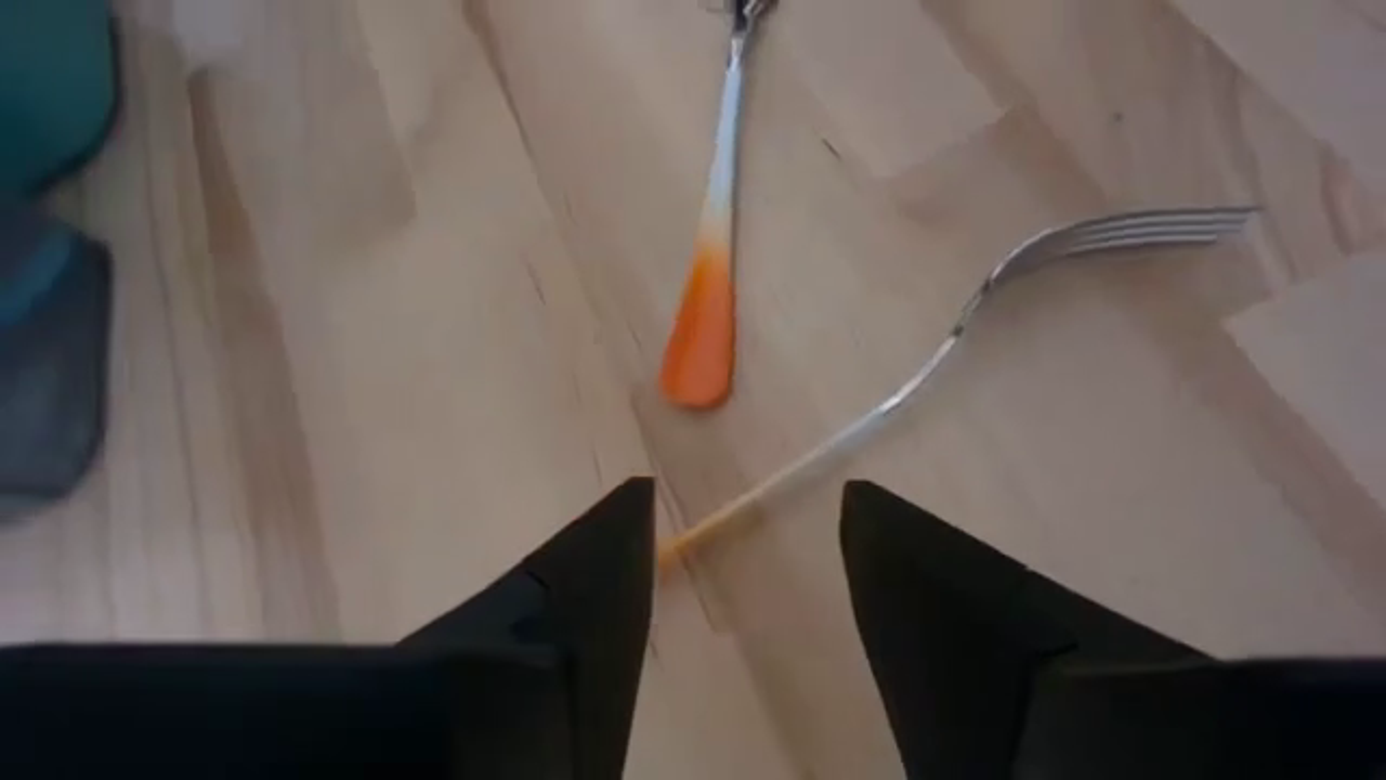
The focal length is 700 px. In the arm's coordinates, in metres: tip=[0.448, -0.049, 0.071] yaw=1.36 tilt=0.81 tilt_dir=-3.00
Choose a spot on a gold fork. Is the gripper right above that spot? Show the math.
Gold fork: at (951, 345)
Spot straight below the gripper: (840, 582)
Error right in the image ≈ 0.034 m
Error up in the image ≈ 0.058 m
Image right, in the arm's axes = (cos(yaw), sin(yaw)) = (cos(1.36), sin(1.36)) = (0.209, 0.978)
Image up, in the arm's axes = (-sin(yaw), cos(yaw)) = (-0.978, 0.209)
Move = error right * image right + error up * image up = 0.034 * (0.209, 0.978) + 0.058 * (-0.978, 0.209) = (-0.050, 0.045) m
Goal = tip + move = (0.448, -0.049) + (-0.050, 0.045) = (0.398, -0.004) m
Distance to move = sqrt((-0.050)^2 + 0.045^2) = 0.067 m
Lined up (within 0.02 m)? 0.067 >= 0.02, so no
